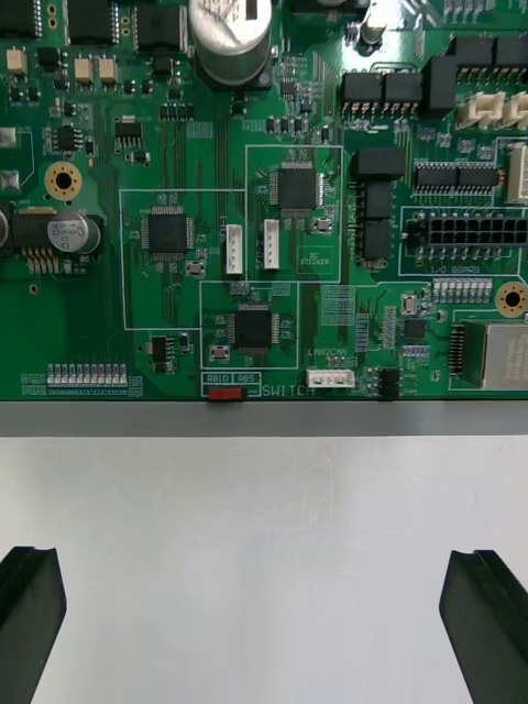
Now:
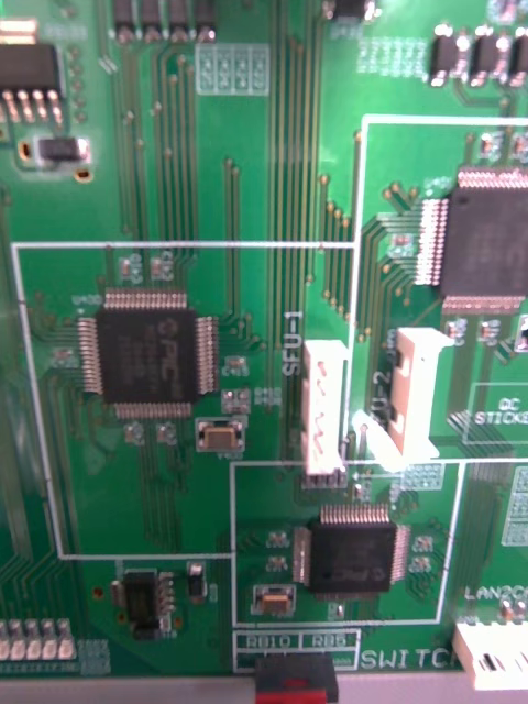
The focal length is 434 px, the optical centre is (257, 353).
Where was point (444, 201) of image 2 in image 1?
[276, 173]
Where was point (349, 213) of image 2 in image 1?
[242, 178]
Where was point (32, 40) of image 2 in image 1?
[133, 121]
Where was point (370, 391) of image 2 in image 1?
[255, 248]
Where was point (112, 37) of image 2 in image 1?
[159, 120]
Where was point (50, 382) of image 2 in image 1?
[128, 245]
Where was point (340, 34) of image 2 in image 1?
[235, 118]
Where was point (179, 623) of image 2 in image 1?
[176, 366]
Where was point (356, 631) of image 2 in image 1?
[259, 373]
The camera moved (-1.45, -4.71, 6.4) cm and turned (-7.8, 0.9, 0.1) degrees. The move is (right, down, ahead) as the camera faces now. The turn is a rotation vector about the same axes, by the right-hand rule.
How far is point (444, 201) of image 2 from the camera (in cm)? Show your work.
Match in image 1: (276, 173)
Lens distortion: small
With the camera's turn undone = (276, 173) rotated by (7.8, -0.9, -0.1) degrees = (270, 99)
Shift in x = 270 − 444 = -174 px
Pixels from centre = 270 − 257 = 13 px
Depth = (focal length × move right − pixels from centre × move ahead) / shift = (434 × (-1.45) − 13 × 6.4) / (-174) = (-629.3 − 83.2) / (-174) = -712.5 / (-174) = 4.1 cm
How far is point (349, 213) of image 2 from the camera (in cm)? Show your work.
Match in image 1: (242, 178)
Lens distortion: small
With the camera's turn undone = (242, 178) rotated by (7.8, -0.9, -0.1) degrees = (234, 105)
Shift in x = 234 − 349 = -115 px
Pixels from centre = 234 − 257 = -23 px
Depth = (focal length × move right − pixels from centre × move ahead) / shift = (434 × (-1.45) − (-23) × 6.4) / (-115) = (-629.3 − (-147.2)) / (-115) = -482.1 / (-115) = 4.2 cm
